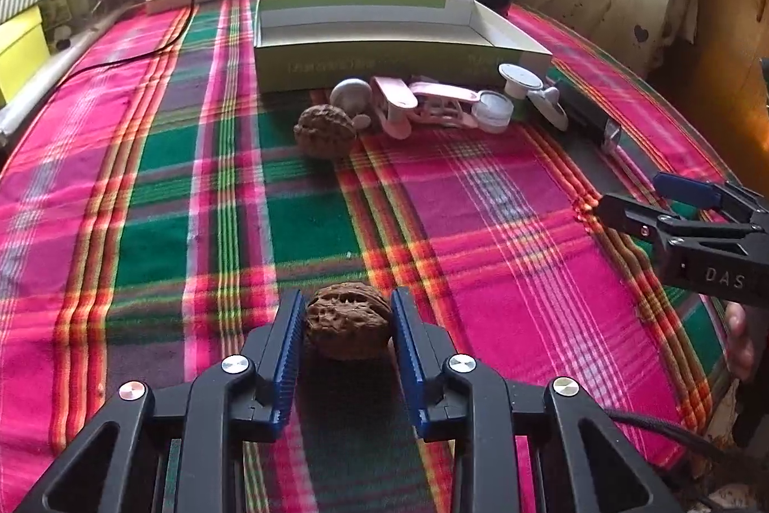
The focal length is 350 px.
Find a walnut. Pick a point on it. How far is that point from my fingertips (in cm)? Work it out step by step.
Where the fingertips would meet: at (345, 300), depth: about 13.1 cm
Walnut: at (347, 318), depth: about 10.2 cm
Ahead = object depth - fingertip depth = 10.2 - 13.1 = -2.9 cm
Right of the fingertips: about 0.1 cm
Down from the fingertips: about -0.2 cm
Straight-line distance = sqrt(ahead^2 + right^2 + down^2) = sqrt((-2.9)^2 + 0.1^2 + (-0.2)^2) = 2.9 cm
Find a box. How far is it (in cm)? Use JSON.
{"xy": [306, 47], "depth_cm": 20.6}
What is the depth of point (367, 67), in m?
0.221
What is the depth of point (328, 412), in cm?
10.3
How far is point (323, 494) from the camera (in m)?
0.084
